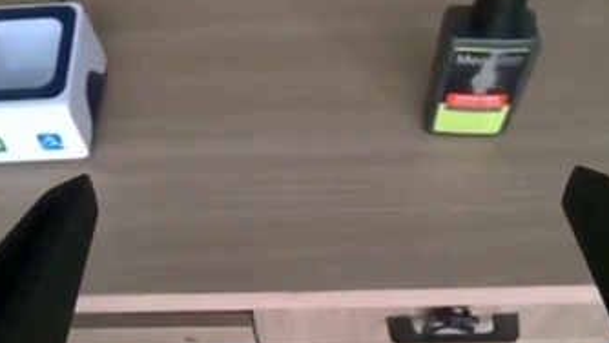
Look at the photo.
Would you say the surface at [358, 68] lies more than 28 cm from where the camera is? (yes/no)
yes
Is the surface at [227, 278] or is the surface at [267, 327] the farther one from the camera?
surface at [267, 327]
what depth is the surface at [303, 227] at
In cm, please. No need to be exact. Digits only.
43
